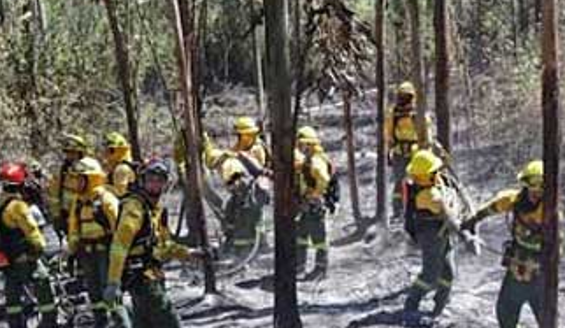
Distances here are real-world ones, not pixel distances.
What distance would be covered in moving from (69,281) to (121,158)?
197 cm

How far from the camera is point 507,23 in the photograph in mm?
28891

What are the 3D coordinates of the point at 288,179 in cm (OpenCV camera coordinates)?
(4, 12, 903)

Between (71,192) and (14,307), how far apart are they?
1.24 meters

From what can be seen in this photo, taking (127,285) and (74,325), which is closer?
(127,285)

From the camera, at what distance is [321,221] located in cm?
1418

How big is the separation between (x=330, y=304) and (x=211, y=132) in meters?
12.9

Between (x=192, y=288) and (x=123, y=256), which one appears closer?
(x=123, y=256)

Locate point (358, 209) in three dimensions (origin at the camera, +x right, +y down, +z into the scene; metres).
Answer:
(1.09, 0.66, 17.39)

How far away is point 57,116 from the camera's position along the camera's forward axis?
19112 millimetres

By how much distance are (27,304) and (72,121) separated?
7.80 meters

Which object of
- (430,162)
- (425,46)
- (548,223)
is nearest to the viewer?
(548,223)

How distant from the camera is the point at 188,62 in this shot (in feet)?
41.4

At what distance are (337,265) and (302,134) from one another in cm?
218

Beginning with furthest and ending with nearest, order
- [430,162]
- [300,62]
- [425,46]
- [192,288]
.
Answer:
[425,46], [192,288], [430,162], [300,62]

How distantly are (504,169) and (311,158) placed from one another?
686cm

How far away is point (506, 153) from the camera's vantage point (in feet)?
68.3

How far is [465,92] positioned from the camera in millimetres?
24101

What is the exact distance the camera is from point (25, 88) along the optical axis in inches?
738

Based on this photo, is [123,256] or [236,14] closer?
[123,256]

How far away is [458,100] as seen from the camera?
2511 centimetres

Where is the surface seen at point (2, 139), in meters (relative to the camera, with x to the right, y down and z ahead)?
(-4.52, -0.40, 19.41)

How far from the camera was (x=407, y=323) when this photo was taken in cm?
1182
